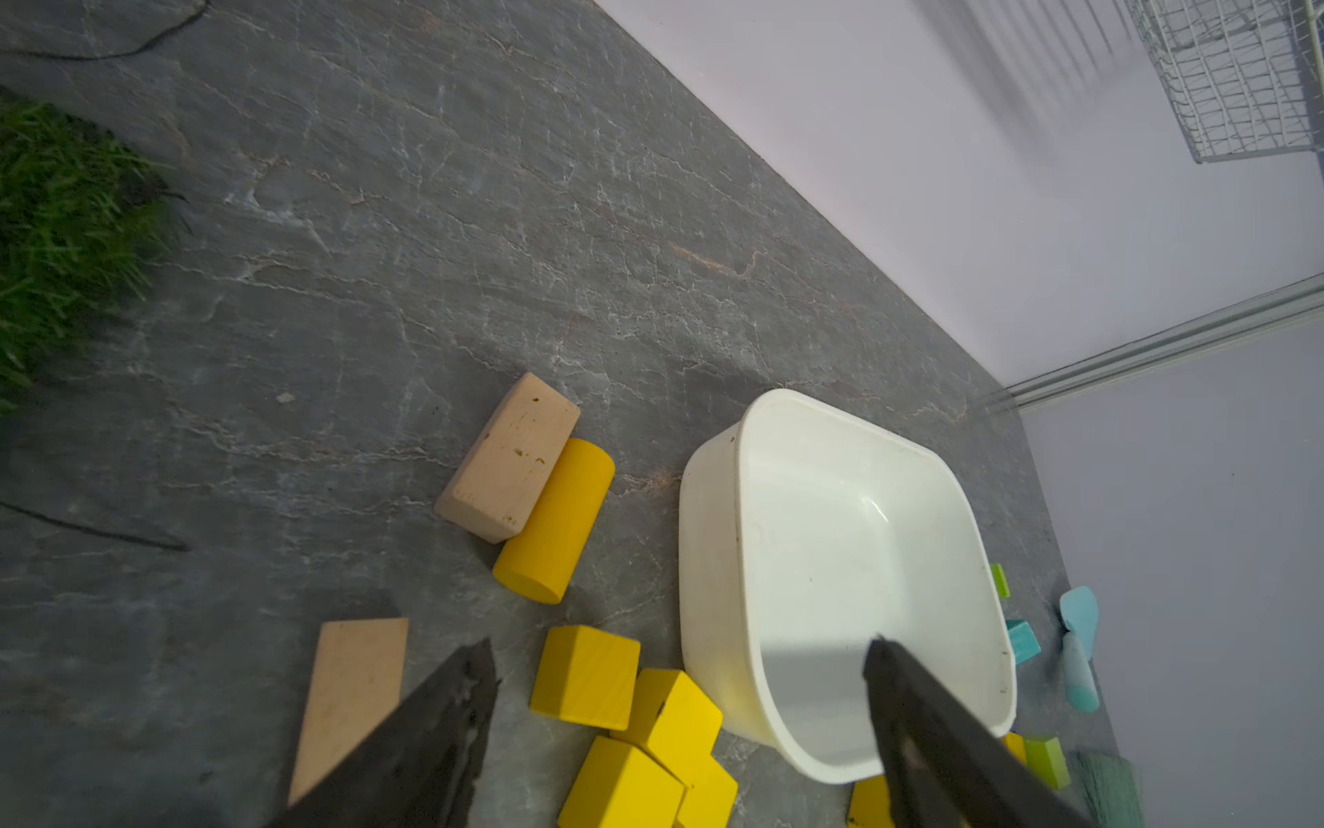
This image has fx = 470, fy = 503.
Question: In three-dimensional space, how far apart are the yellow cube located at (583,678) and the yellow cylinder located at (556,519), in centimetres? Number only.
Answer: 5.6

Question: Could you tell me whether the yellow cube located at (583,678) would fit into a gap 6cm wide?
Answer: yes

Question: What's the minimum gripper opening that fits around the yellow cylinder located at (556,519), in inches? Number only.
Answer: 1.0

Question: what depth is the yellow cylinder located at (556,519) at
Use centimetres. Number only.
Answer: 18.9

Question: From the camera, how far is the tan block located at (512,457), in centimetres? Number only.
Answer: 18.5

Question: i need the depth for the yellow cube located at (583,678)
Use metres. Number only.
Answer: 0.172

